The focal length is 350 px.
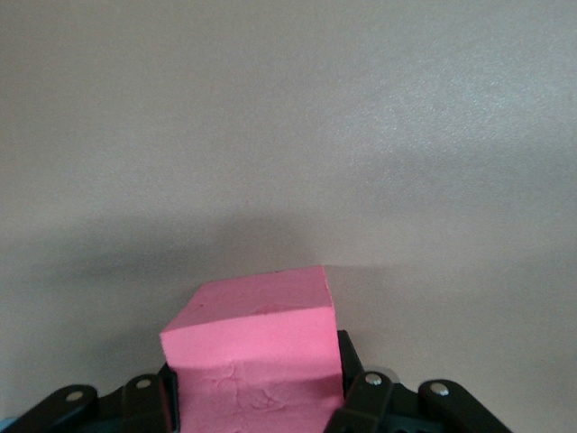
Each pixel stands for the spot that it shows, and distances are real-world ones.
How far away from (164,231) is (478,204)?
0.151 metres

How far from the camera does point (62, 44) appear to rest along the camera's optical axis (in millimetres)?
164

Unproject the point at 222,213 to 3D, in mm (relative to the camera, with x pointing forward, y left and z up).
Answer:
(169, 33, 2)

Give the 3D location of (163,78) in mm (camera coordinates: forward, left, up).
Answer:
(164, 60, 66)

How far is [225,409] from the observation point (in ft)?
0.374

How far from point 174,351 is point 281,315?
1.52 inches

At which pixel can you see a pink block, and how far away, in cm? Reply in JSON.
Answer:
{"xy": [252, 352], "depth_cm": 11.3}

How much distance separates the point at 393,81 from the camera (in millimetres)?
160

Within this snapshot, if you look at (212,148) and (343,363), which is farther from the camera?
(212,148)

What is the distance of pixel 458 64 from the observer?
15.8 centimetres

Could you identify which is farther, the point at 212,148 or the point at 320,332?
the point at 212,148

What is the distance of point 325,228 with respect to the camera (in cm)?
16.8

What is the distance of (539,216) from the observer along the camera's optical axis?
0.534ft

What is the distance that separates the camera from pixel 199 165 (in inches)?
6.59

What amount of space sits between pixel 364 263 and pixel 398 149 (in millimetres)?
57

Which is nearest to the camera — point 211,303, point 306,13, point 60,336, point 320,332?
point 320,332

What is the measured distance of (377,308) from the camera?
6.72 inches
